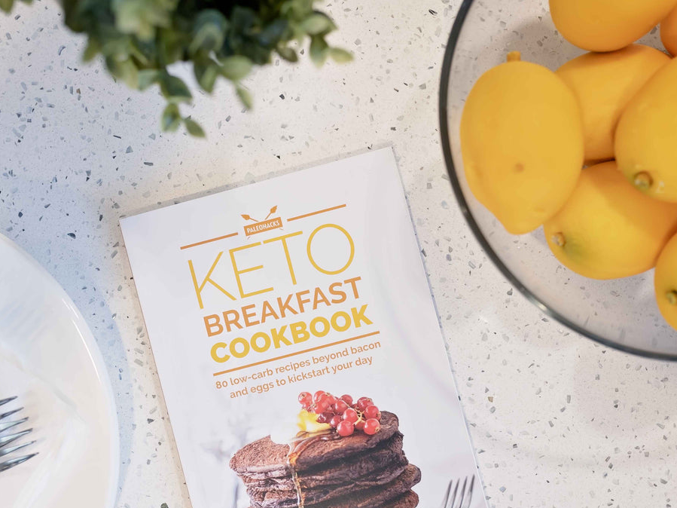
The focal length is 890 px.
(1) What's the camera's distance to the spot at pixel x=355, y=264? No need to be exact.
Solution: 51 centimeters
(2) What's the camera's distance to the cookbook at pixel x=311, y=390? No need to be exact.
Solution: 51 centimeters
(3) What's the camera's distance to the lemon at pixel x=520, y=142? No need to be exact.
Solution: 37 centimeters
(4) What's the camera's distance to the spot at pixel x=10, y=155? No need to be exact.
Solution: 50 centimeters
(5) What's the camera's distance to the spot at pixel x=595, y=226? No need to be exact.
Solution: 38 centimeters
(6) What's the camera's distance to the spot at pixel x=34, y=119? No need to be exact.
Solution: 50 centimeters
